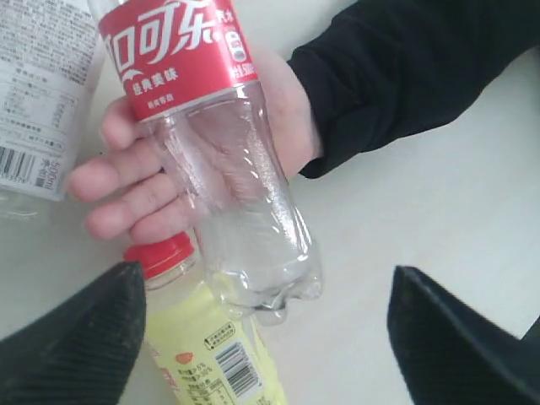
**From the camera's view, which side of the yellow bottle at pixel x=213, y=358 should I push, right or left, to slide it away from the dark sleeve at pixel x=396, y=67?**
right

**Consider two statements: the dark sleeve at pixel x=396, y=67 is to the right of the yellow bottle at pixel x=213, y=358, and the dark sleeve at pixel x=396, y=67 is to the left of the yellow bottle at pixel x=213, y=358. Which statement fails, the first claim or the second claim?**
the second claim

